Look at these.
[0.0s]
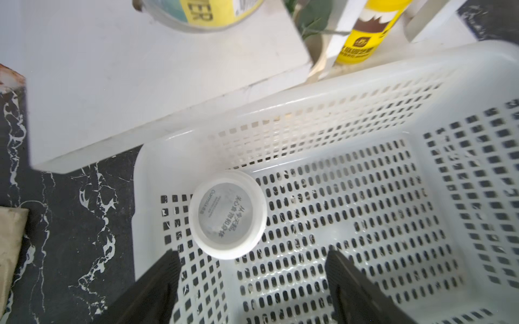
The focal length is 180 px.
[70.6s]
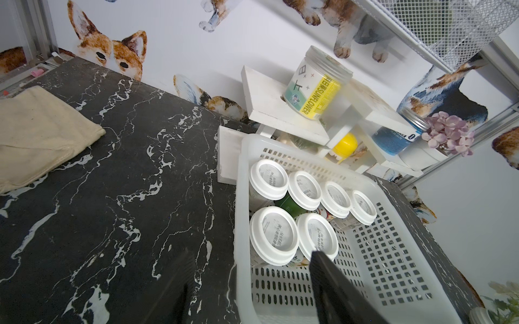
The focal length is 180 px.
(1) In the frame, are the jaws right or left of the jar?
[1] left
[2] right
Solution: 1
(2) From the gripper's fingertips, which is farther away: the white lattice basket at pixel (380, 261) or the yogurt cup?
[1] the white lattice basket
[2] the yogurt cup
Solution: 1
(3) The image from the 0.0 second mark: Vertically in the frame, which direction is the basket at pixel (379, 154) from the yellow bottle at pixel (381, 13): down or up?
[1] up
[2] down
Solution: 2
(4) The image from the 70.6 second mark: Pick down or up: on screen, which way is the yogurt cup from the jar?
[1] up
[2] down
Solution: 2
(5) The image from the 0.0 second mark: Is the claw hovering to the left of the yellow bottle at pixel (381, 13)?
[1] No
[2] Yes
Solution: 2
